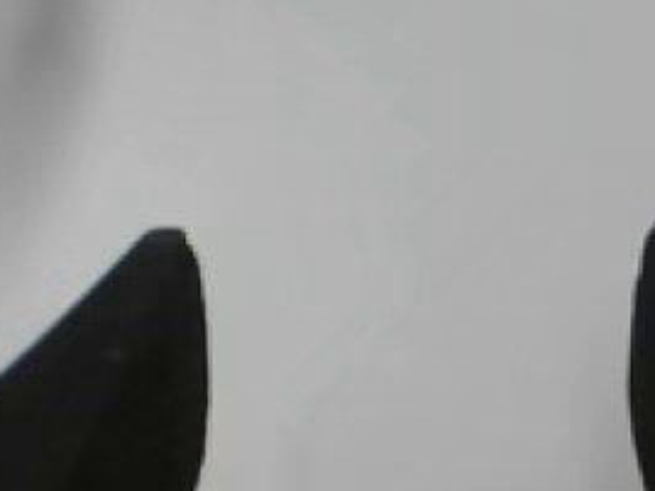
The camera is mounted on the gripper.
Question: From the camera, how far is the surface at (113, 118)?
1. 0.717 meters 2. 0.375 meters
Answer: 2. 0.375 meters

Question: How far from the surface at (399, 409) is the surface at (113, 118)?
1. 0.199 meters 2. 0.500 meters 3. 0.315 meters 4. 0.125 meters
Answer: 4. 0.125 meters

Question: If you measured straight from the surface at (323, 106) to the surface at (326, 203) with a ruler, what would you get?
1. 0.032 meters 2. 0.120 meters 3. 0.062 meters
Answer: 1. 0.032 meters

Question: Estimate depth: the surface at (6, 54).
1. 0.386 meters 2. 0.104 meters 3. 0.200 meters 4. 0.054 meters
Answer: 1. 0.386 meters

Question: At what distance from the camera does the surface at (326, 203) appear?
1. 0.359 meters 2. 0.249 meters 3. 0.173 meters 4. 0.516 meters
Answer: 1. 0.359 meters

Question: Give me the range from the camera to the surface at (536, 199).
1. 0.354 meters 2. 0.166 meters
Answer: 1. 0.354 meters

